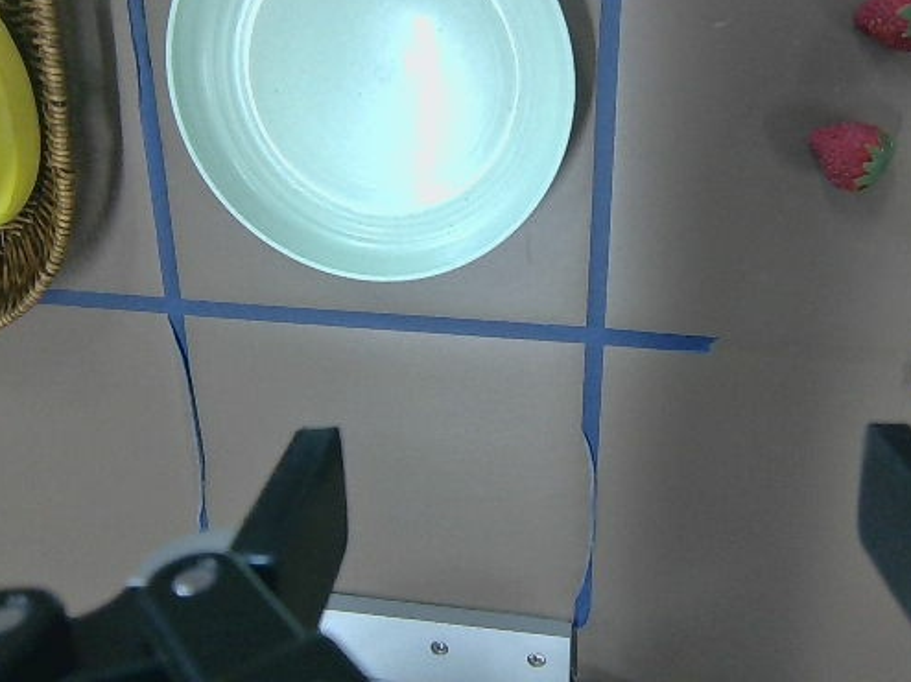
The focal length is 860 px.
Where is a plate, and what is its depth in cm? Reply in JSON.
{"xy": [369, 54], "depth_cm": 41.5}
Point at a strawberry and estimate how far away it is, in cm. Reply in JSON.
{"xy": [902, 17], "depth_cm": 35.7}
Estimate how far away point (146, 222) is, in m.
0.47
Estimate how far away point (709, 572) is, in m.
0.49
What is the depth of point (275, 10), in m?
0.41
